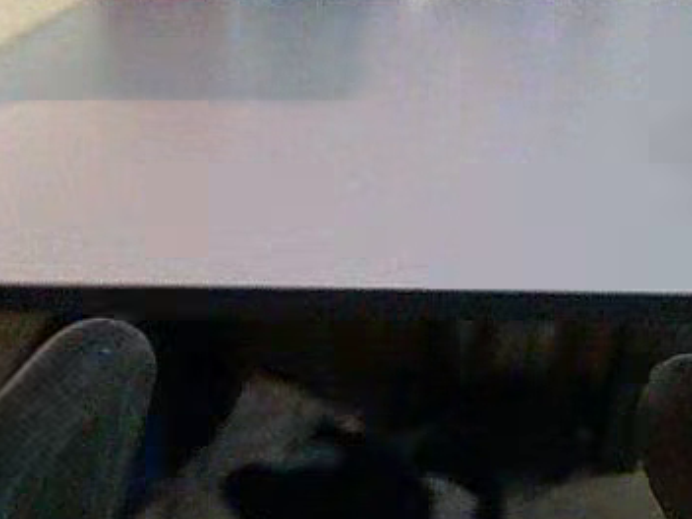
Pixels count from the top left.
<question>Is the point at 488,219 nearer the camera than the point at 250,10, or is it the reverse?</question>
<answer>point at 488,219</answer>
<question>Order the point at 407,0 and the point at 38,512 by distance to the camera: which is closest?</question>
<answer>point at 38,512</answer>
<question>What distance is the point at 370,266 from the camera at in metres?</question>
<answer>0.345</answer>
<question>Please compute the straight-line distance between the point at 488,219 and the point at 466,274. [metres]</question>
<answer>0.057</answer>
<question>Taking 0.57 m as the threshold, is the point at 246,482 beyond it from the camera? Answer yes or no.</question>
<answer>Yes.</answer>
<question>Tell me how far into the scene the point at 466,274 sits, measured from the camera. [metres]</question>
<answer>0.340</answer>
<question>Please compute the straight-line distance between the point at 370,266 and the point at 38,512. [metres]</question>
<answer>0.282</answer>
